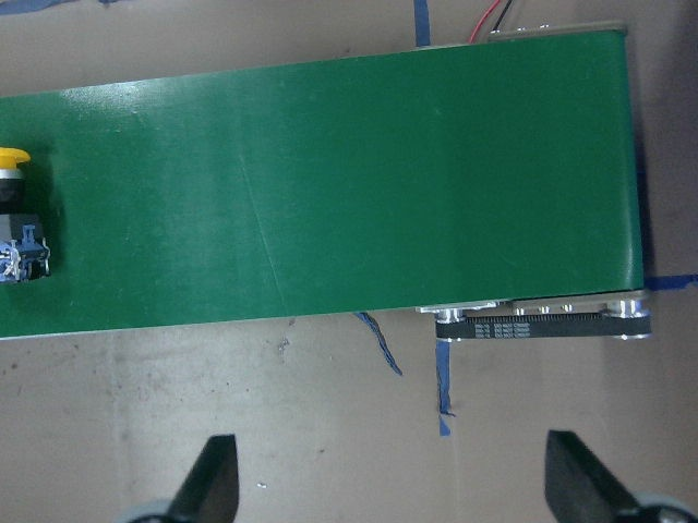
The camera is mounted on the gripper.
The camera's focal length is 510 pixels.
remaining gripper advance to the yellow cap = 15.0 centimeters
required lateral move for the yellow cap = Left
